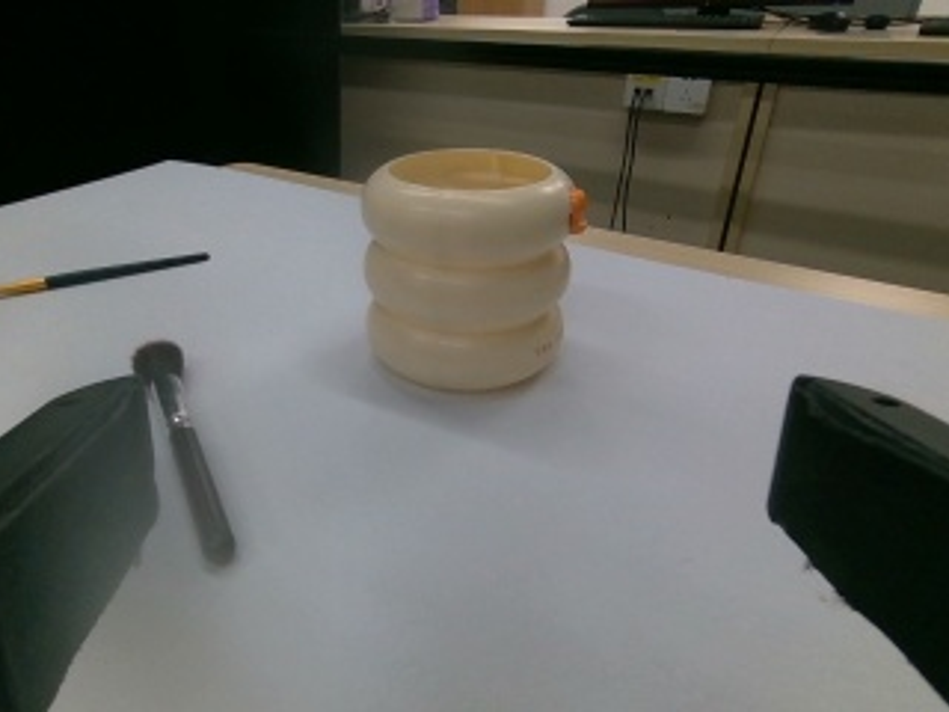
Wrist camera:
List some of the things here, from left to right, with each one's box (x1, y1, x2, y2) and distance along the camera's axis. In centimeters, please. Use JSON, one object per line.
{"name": "makeup brush", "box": [133, 341, 234, 564], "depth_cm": 31.4}
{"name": "white wall socket", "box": [623, 74, 712, 116], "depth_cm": 136.6}

